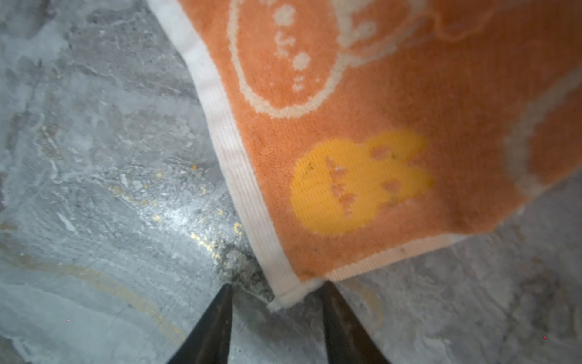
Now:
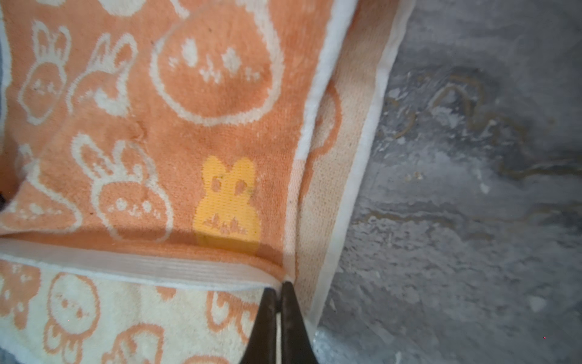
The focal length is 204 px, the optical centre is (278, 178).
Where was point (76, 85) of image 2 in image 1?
out of view
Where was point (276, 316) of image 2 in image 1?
on the gripper
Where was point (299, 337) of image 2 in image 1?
on the gripper
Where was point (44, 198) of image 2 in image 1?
out of view
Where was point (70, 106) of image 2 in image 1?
out of view
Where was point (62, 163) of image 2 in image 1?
out of view
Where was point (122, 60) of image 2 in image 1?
out of view
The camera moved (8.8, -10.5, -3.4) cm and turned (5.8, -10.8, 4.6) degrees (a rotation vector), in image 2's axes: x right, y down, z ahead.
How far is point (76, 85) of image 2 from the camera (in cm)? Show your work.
Match in image 1: out of view, so can't triangulate
Depth by eye ≈ 12.7 cm
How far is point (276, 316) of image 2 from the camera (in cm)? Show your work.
Match in image 1: it moves with the camera, so can't triangulate
Depth by eye ≈ 7.3 cm
